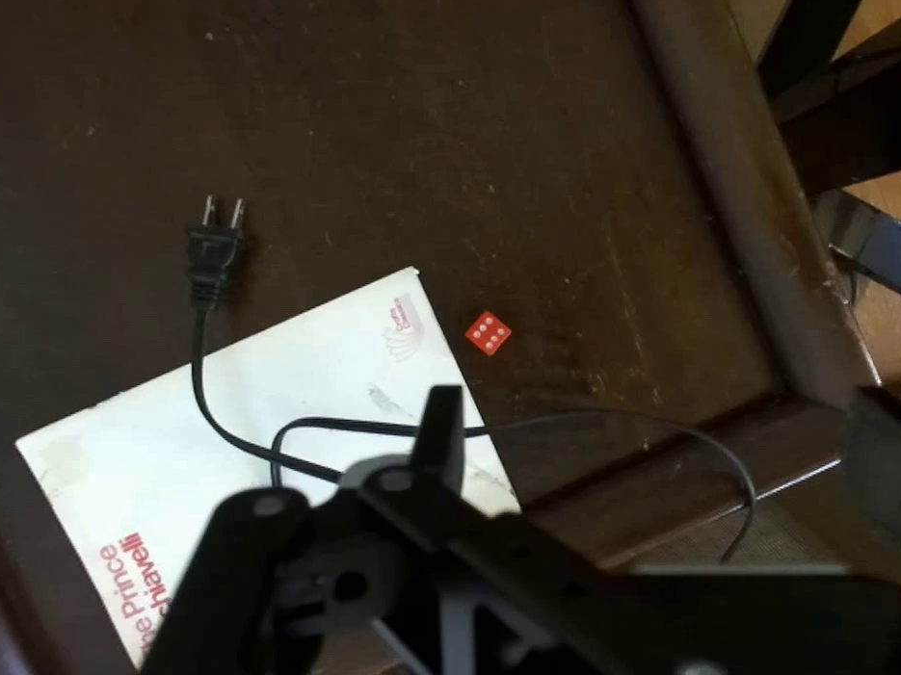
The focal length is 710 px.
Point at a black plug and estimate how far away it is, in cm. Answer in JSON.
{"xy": [214, 240], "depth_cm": 31.1}
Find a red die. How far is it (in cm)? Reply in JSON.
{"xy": [488, 331], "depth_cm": 32.8}
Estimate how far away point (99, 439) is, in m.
0.321
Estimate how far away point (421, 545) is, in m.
0.099
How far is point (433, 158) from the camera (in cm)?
32.6
